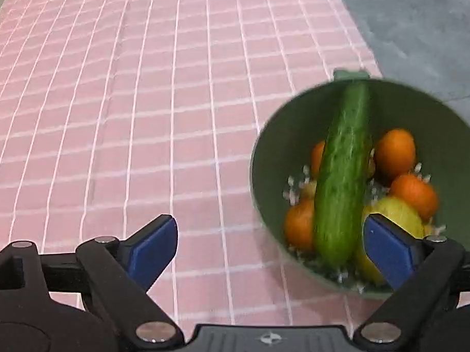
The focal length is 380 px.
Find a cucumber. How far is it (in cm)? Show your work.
Pixel: (340, 184)
Edge pixels: (319, 171), (366, 176)
Span in pixels = sqrt((366 - 319)^2 + (176 - 171)^2) = 47 px
Actual span ≈ 3.6 cm
Depth = focal length * actual span / span in pixels = 380 * 3.6 / 47 = 29.1 cm
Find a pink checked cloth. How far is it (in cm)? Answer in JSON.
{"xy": [138, 61], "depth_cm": 48.9}
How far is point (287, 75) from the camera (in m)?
0.46
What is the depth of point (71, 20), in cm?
57.4
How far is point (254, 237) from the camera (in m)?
0.33
